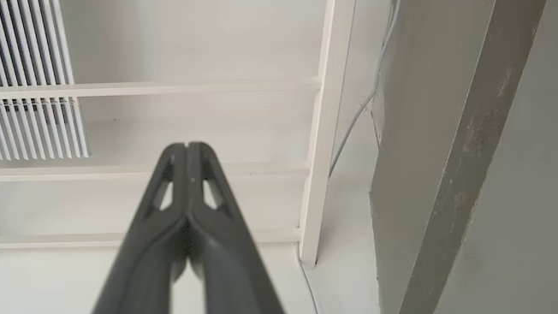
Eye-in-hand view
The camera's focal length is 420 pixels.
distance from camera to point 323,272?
1.073m.
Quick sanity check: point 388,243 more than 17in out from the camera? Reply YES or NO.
YES
